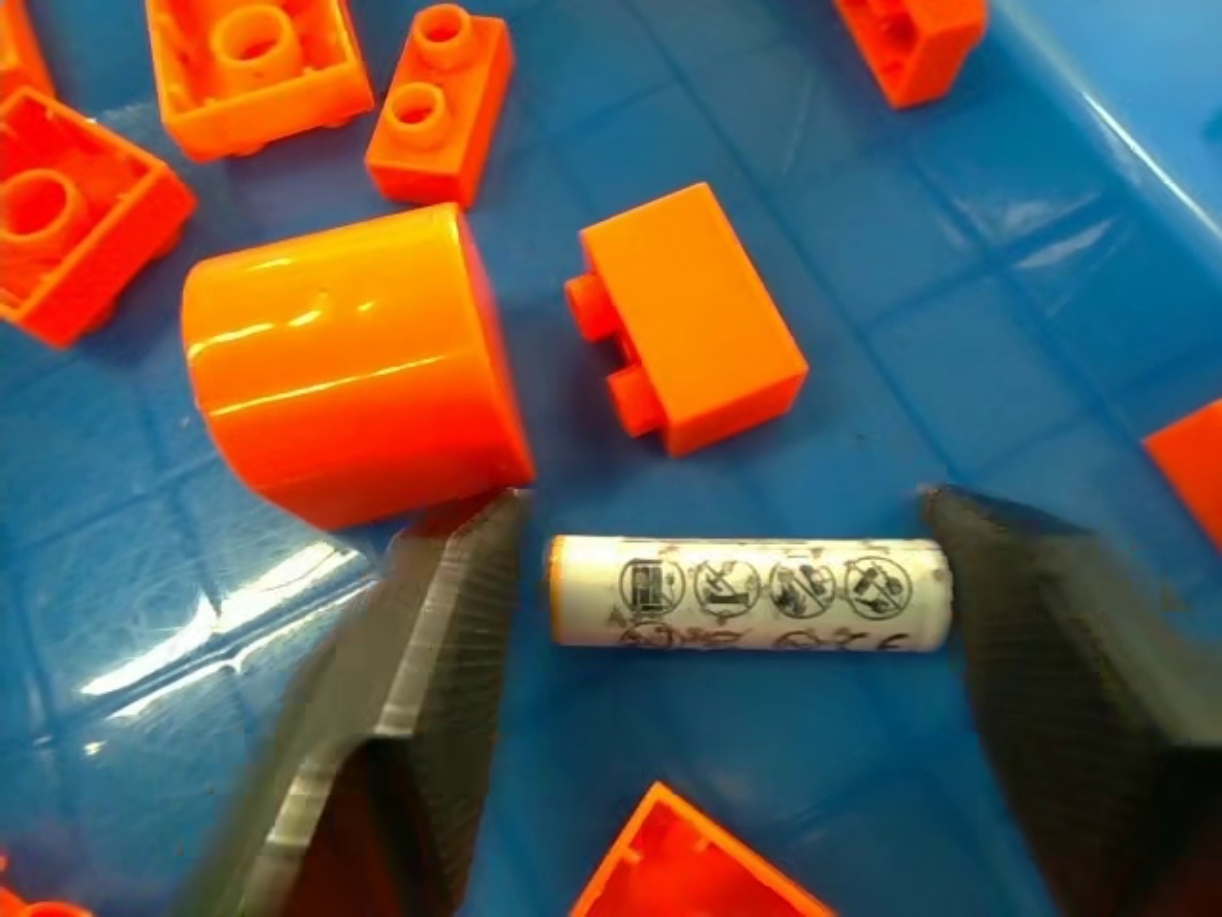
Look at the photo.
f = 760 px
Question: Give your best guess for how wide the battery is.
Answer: 1.4cm

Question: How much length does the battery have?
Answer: 5.1cm

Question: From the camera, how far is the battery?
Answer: 9.4cm

